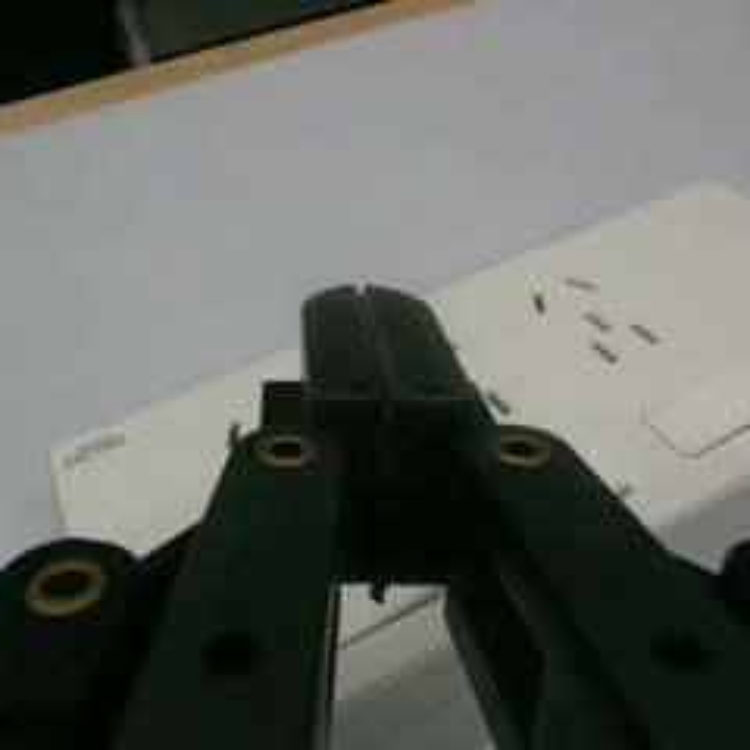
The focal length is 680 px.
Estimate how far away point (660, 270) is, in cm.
19.0
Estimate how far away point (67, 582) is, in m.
0.064
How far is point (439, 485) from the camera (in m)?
0.086
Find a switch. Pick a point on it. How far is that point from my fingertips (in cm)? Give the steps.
Where the fingertips would meet: pixel (373, 387), depth: about 11.2 cm
Switch: pixel (732, 401), depth: about 15.5 cm
Ahead = object depth - fingertip depth = 15.5 - 11.2 = 4.3 cm
Right of the fingertips: about 8.7 cm
Down from the fingertips: about 0.4 cm
Total distance = sqrt(ahead^2 + right^2 + down^2) = sqrt(4.3^2 + 8.7^2 + 0.4^2) = 9.7 cm
